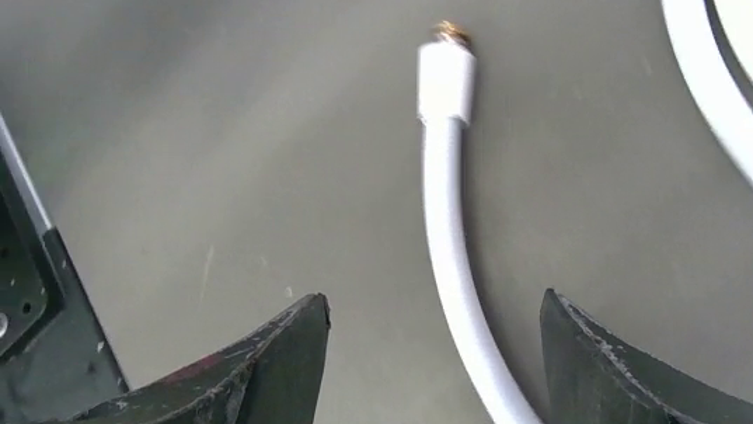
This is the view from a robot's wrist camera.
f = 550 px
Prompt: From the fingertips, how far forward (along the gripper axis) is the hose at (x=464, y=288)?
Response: roughly 4.1 cm

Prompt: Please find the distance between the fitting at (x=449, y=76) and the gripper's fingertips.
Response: roughly 11.8 cm

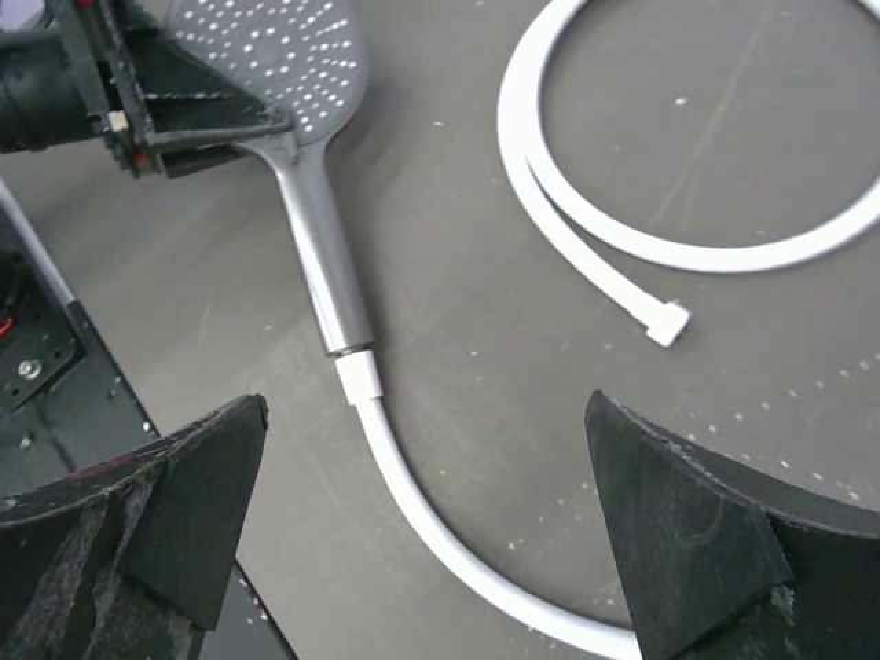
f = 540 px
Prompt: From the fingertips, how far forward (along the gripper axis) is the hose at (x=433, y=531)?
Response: roughly 2.6 cm

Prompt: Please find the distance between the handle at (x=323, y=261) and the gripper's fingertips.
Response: roughly 20.2 cm

